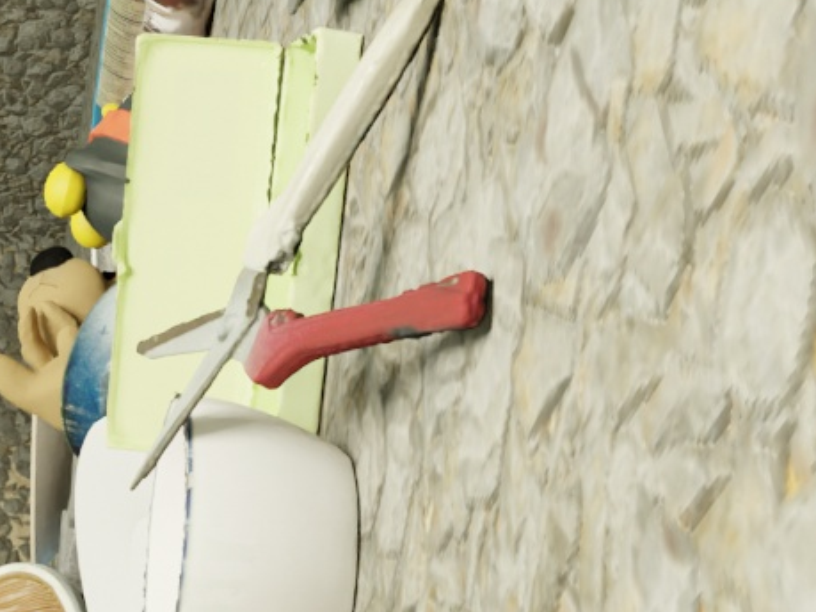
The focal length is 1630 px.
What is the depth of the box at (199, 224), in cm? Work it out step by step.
Endpoints: (183, 36), (138, 451)
Physical size ~ 17.9 cm
Apparent size = sqrt((183 - 138)**2 + (451 - 36)**2) = 417 px
Depth = focal length * physical size / apparent size = 1630 * 17.9 / 417 = 70.0 cm
